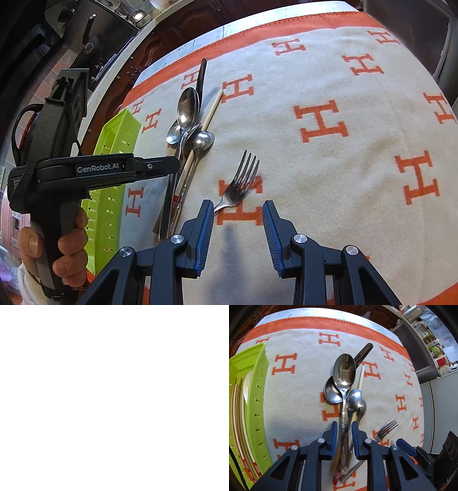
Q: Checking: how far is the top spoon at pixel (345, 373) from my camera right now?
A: 13.3cm
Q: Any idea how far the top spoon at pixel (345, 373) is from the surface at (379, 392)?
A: 8.9cm
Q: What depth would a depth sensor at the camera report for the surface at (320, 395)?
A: 13.3cm
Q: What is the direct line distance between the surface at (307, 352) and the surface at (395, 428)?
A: 24.7cm
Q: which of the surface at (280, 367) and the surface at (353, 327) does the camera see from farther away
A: the surface at (353, 327)
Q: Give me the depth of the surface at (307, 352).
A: 13.6cm
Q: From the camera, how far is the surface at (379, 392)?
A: 17.4cm
